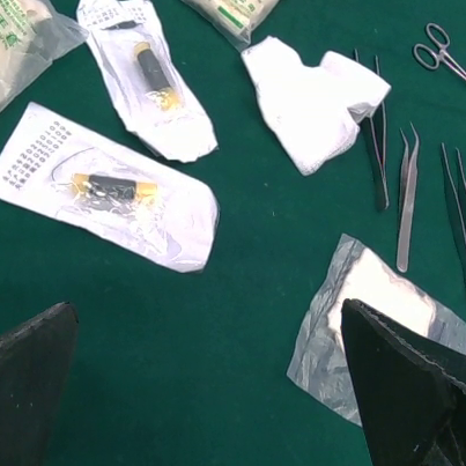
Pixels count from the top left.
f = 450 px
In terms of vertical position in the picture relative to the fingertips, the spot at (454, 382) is further down.
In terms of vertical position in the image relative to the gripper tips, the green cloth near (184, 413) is further down.
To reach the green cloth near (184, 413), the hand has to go left.
